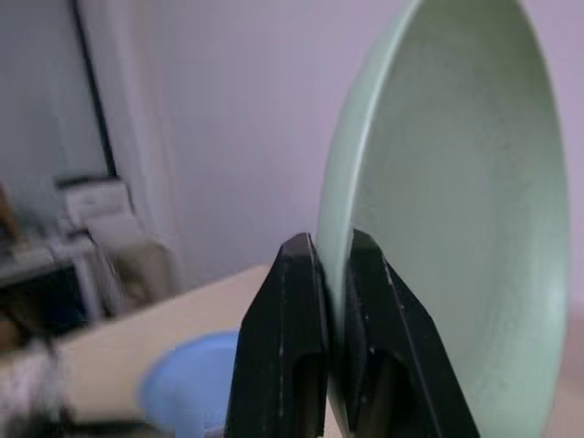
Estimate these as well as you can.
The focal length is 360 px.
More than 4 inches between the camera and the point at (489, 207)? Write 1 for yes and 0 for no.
1

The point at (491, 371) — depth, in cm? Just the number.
16.4

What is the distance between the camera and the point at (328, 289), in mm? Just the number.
71

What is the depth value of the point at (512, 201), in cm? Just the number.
17.8

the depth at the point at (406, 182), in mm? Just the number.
124

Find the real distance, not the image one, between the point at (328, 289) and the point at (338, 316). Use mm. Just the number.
5

